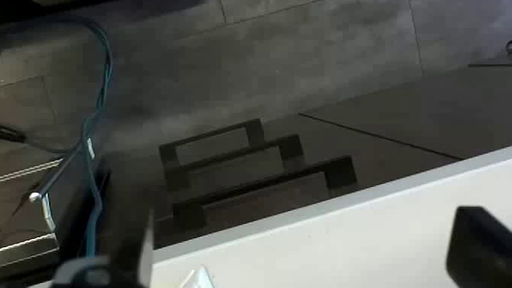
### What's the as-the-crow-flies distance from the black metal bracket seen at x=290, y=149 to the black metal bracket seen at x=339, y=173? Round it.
~23 cm

